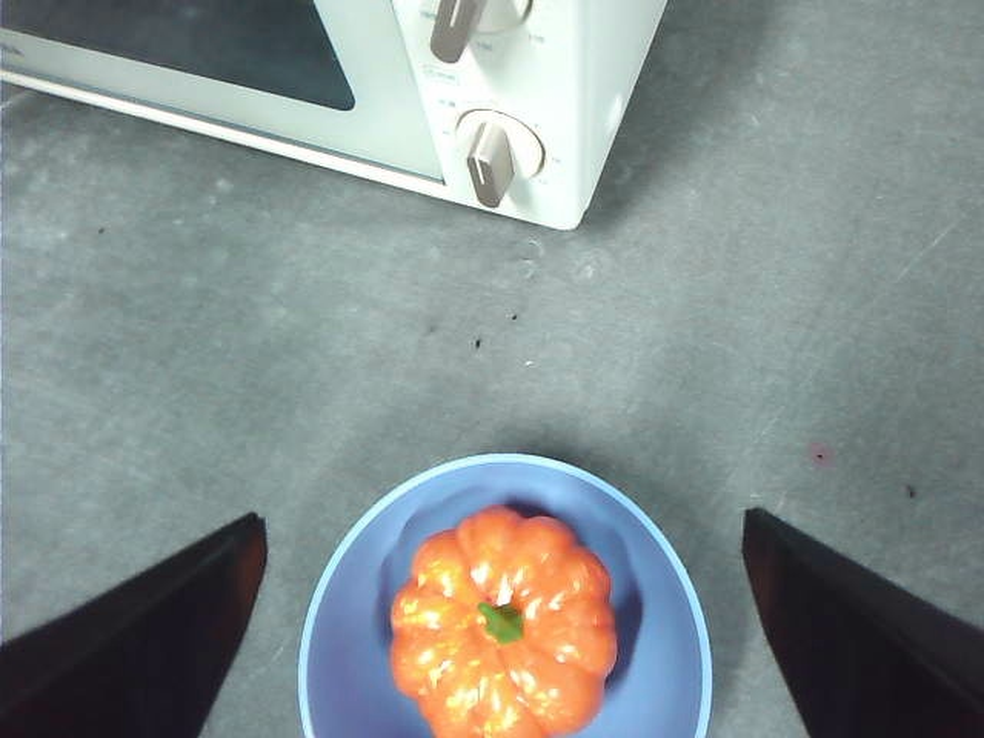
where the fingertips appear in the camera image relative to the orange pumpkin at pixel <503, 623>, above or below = above
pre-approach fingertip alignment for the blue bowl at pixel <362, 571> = 5cm to the left, 9cm down
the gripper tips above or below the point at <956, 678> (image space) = above
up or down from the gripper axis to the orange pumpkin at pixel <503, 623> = down
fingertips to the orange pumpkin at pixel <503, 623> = 11cm
